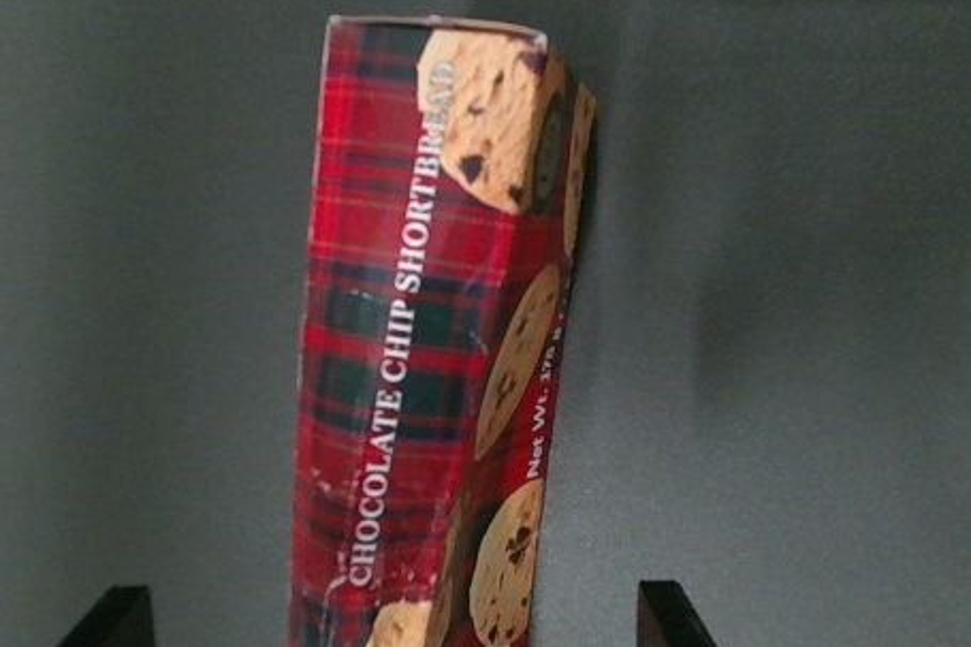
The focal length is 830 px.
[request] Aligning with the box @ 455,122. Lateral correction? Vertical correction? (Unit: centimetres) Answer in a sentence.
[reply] Relative to where the gripper currently aims, the box @ 455,122 lies 1 centimetre right and 9 centimetres up.
